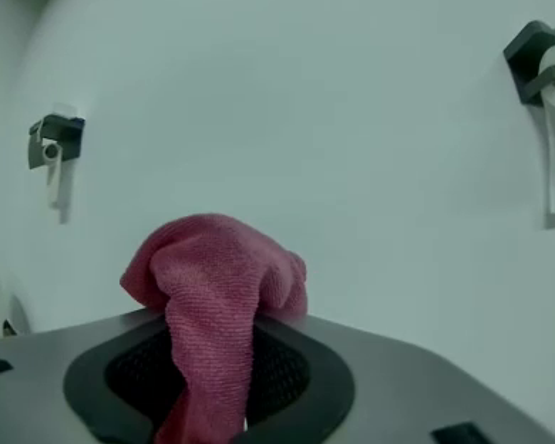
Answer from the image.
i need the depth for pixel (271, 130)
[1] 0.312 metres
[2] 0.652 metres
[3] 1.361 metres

1

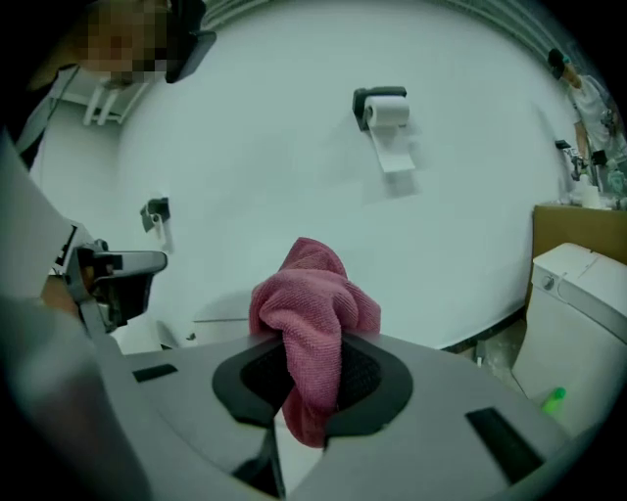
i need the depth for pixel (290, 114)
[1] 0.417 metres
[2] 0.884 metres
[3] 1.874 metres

1

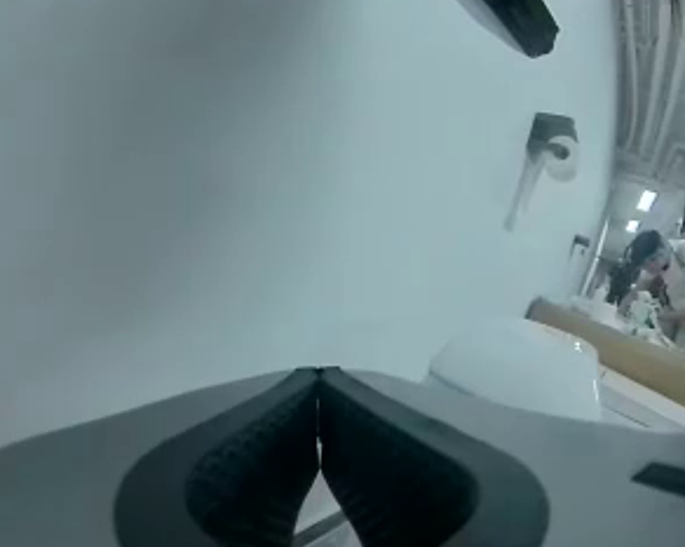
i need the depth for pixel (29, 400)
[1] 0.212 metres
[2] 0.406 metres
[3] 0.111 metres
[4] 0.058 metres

1

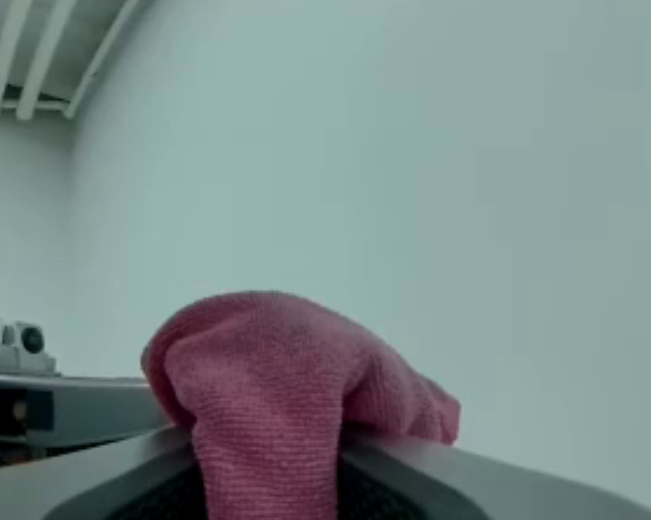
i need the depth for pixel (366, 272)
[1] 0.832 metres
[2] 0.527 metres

2

